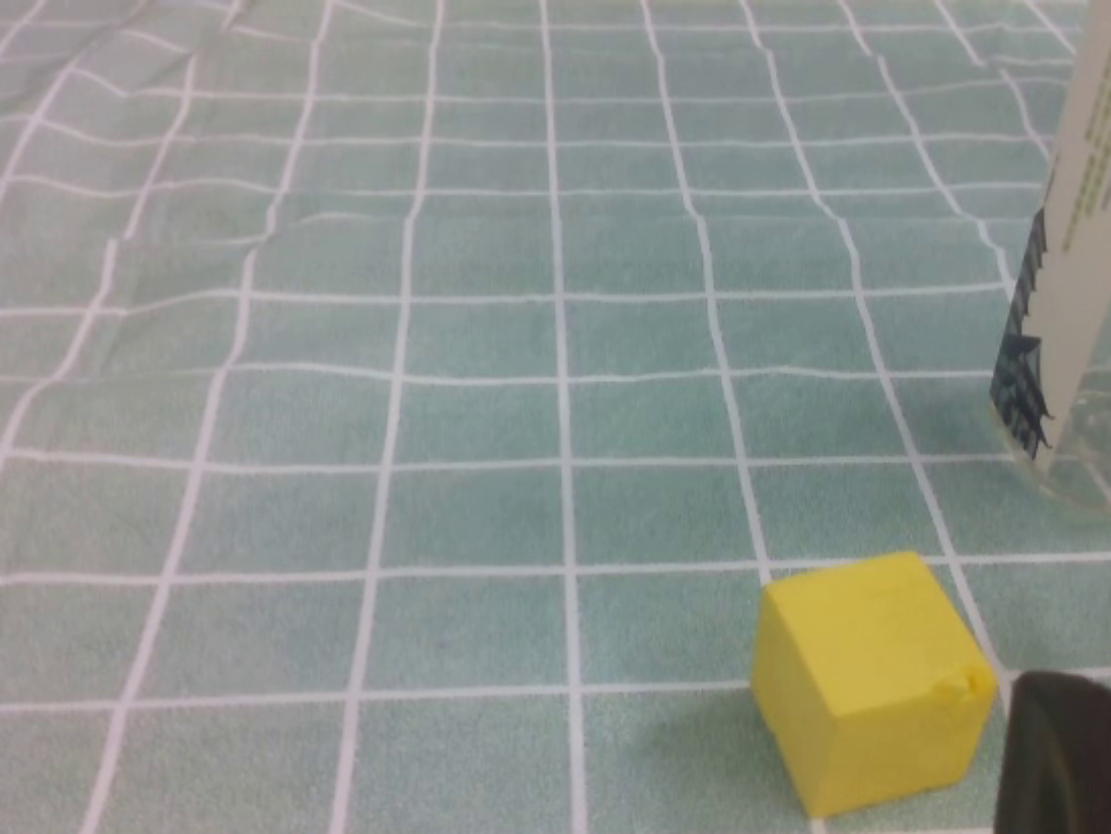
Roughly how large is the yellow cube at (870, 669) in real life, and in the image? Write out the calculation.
True size ≈ 4.9 cm
Opposite edges: (844, 565), (903, 799)
Size in the image = √((903 − 844)² + (799 − 565)²) = 241 px
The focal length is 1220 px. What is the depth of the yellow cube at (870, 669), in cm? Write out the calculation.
Distance = focal length × true size / size in the image = 1220 × 4.9 / 241 = 24.8 cm
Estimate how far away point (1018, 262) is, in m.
0.407
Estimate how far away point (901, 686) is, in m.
0.226
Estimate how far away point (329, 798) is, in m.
0.248
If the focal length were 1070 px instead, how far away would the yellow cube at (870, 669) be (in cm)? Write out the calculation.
Distance = focal length × true size / size in the image = 1070 × 4.9 / 241 = 21.8 cm
